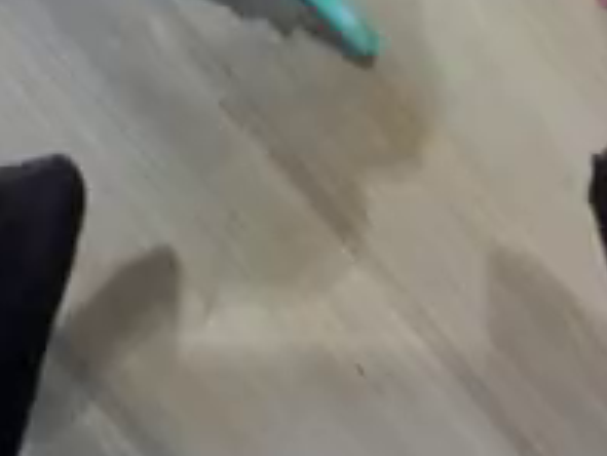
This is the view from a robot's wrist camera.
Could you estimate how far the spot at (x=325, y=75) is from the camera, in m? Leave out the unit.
0.361

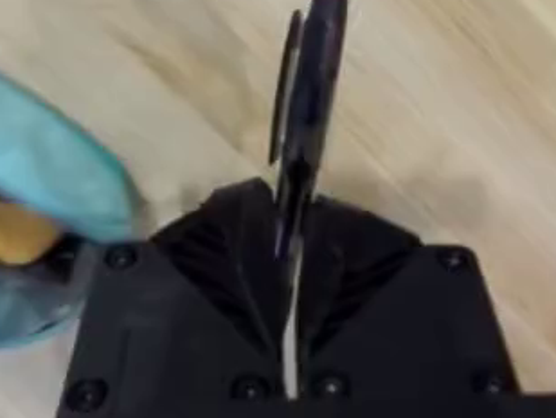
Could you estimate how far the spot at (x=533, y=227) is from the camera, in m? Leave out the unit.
0.397

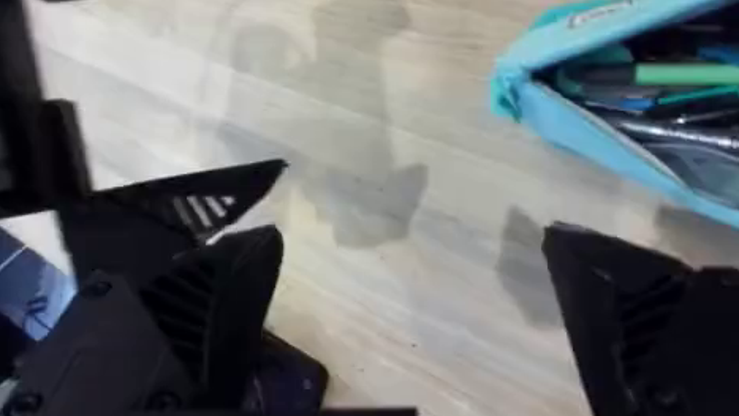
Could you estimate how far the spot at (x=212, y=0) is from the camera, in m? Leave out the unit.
0.515

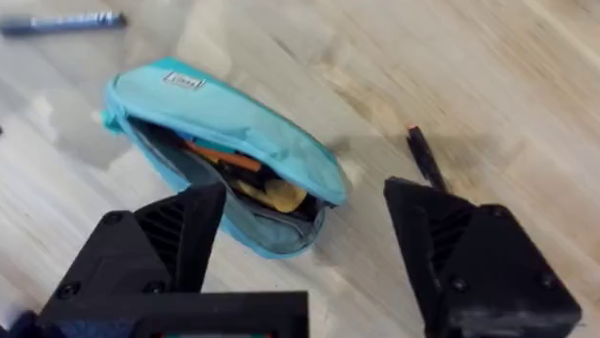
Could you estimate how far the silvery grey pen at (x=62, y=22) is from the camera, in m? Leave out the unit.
0.372

